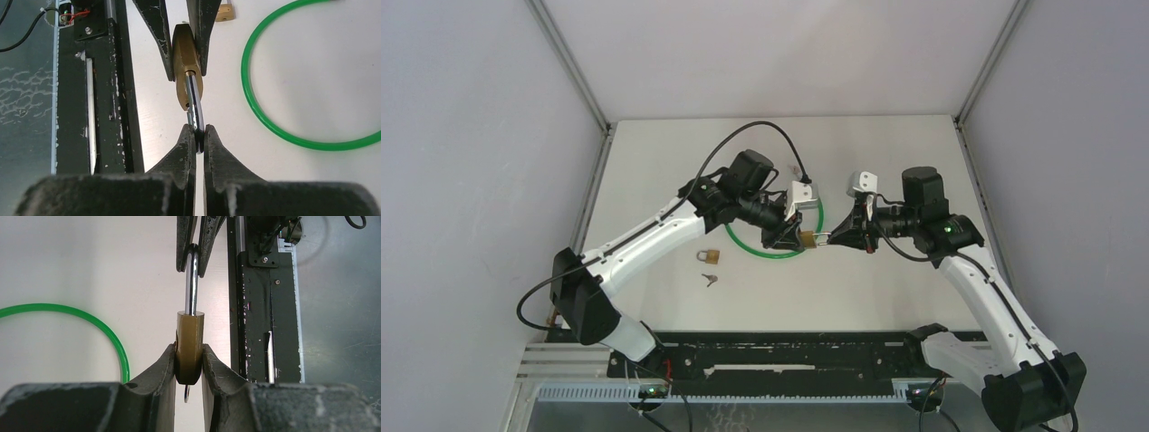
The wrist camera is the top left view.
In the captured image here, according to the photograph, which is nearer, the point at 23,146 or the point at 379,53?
the point at 379,53

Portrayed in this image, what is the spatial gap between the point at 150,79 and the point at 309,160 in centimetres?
29.8

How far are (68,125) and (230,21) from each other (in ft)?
1.161

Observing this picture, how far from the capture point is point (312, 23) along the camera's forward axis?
1.370ft

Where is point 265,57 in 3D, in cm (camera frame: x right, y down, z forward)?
(13.4, -8.9, 41.3)

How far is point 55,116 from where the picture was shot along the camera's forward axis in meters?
0.444

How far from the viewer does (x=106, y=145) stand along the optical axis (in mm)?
410

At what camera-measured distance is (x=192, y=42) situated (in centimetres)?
15.4

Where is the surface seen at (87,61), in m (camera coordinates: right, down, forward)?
(-0.199, -0.089, 0.471)

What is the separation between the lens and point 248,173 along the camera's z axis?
0.078 meters

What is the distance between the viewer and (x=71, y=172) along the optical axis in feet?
1.321

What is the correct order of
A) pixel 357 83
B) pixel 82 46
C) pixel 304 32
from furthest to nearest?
pixel 82 46
pixel 304 32
pixel 357 83

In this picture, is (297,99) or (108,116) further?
(108,116)

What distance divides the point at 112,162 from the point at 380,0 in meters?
0.555

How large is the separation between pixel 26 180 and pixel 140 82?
0.819ft

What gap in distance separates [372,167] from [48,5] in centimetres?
69.5

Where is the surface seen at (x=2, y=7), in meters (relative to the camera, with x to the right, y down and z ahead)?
(-0.434, -0.234, 0.564)

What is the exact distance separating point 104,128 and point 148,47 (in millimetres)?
173

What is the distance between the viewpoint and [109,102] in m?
0.436

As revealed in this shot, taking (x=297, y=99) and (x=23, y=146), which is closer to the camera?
(x=297, y=99)

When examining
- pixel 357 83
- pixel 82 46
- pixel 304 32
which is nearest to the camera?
pixel 357 83

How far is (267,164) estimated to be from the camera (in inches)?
14.00

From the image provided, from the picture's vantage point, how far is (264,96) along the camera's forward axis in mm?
390
